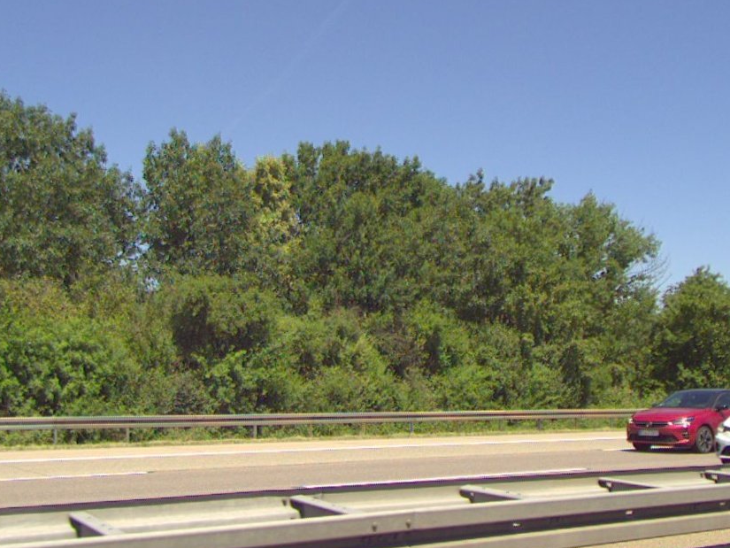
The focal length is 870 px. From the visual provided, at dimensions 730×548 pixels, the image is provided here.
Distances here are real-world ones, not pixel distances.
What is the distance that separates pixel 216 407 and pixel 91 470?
35.1 ft

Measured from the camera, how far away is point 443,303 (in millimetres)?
37224

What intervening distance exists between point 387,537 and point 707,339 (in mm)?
42582

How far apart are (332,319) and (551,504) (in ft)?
88.6

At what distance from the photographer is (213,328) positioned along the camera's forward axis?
27.4 metres

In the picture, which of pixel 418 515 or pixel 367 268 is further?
pixel 367 268

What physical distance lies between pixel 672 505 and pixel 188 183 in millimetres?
39629

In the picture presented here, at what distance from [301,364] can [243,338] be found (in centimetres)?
322

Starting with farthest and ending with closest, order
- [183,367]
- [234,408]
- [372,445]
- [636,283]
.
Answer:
1. [636,283]
2. [183,367]
3. [234,408]
4. [372,445]

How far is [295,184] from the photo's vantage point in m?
46.5

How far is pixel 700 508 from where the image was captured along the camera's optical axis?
6.07 m

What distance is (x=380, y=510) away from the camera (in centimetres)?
518

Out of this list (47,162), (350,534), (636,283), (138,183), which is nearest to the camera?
(350,534)

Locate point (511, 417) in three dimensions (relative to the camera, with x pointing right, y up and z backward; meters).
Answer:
(5.69, -5.43, -34.85)

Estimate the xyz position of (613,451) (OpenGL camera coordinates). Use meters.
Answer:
(5.12, -3.56, -18.63)

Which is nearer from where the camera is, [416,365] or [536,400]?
[416,365]

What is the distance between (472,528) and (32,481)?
353 inches

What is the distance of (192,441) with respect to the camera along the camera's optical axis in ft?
69.4

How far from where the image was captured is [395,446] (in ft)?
63.8

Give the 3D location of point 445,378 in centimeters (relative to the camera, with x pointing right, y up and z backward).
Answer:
(302, -383, -3355)

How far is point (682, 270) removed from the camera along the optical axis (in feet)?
168

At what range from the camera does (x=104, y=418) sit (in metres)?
21.9

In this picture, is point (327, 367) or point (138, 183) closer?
point (327, 367)
